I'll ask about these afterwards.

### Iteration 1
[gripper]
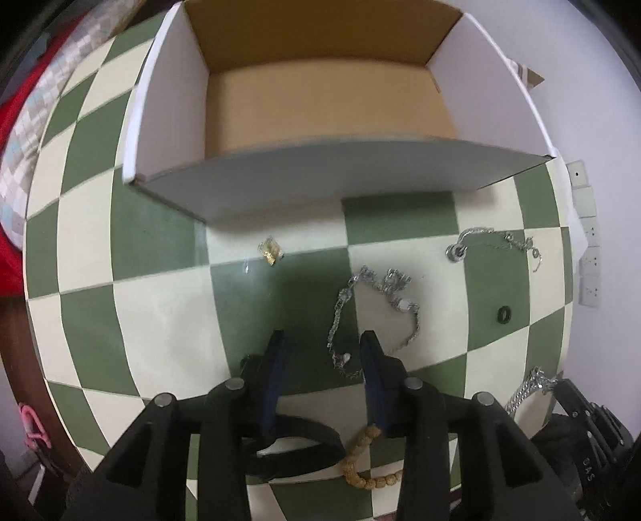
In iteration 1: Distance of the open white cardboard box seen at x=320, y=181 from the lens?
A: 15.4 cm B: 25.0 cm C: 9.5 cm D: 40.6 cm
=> C

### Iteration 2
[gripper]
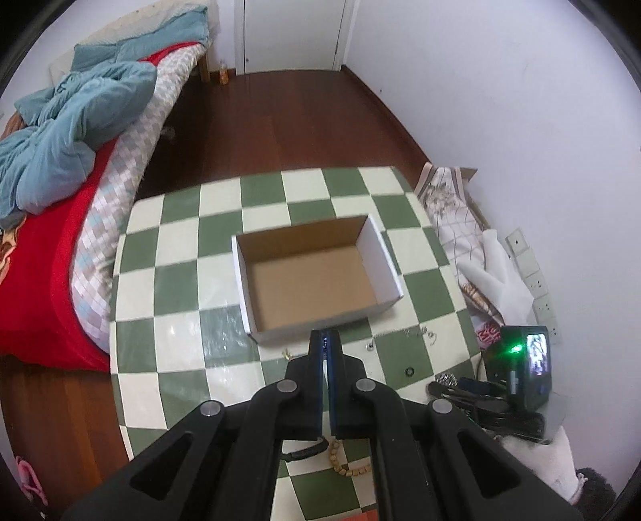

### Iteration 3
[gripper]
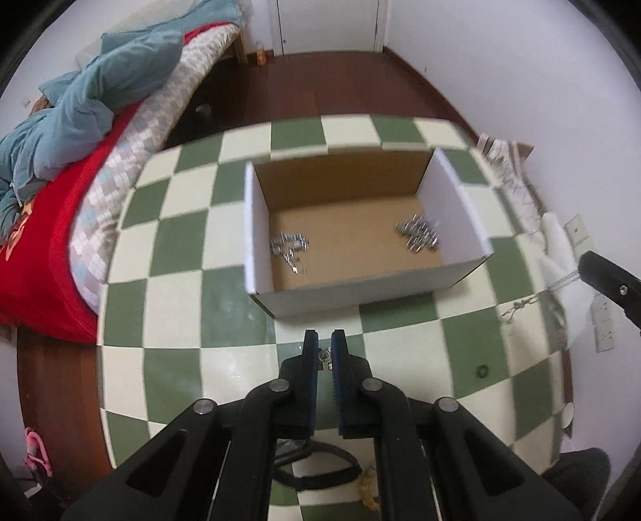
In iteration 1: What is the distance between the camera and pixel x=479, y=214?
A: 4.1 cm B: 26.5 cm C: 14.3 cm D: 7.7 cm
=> C
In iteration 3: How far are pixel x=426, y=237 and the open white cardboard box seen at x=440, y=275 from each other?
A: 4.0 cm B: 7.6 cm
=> B
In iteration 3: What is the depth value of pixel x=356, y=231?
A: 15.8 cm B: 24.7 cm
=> B
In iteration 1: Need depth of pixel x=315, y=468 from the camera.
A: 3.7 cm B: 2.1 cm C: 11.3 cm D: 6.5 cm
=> C
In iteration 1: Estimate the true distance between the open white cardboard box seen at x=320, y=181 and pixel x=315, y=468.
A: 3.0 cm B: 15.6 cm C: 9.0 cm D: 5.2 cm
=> B
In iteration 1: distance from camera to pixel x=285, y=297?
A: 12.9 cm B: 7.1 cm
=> A
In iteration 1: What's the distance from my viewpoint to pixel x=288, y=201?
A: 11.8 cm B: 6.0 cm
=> A
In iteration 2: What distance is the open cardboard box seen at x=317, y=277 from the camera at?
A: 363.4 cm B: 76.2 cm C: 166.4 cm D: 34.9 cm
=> D
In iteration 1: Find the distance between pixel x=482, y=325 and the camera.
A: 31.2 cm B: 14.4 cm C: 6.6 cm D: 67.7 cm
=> B
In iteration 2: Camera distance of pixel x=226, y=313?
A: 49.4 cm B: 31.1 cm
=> B
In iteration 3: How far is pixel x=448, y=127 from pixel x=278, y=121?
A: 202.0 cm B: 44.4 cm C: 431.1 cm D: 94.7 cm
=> D
